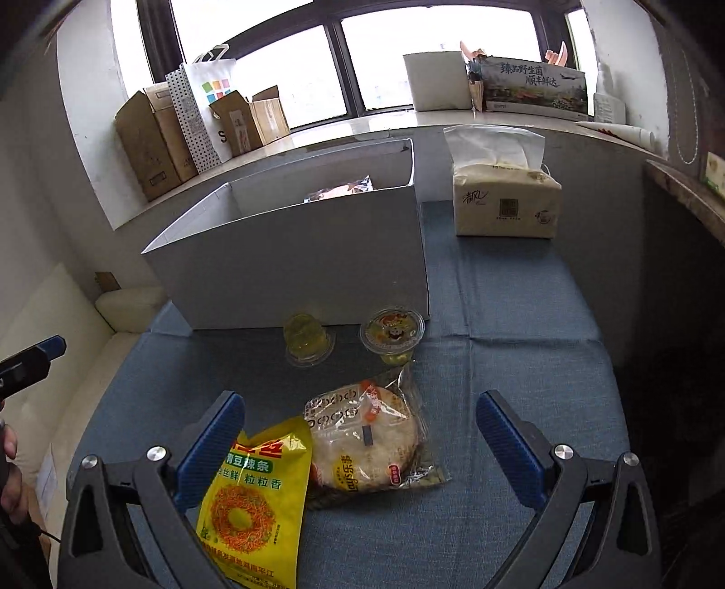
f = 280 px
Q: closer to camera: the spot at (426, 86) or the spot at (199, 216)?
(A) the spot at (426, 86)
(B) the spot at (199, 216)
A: B
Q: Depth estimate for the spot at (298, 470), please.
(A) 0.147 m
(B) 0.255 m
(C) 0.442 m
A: A
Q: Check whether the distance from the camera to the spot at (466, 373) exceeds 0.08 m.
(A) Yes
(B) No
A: A
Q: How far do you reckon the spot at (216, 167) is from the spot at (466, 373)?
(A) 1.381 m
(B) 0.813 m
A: B
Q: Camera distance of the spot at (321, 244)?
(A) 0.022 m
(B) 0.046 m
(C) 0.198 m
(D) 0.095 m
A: C
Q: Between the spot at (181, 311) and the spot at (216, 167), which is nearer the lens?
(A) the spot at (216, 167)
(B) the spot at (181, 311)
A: B
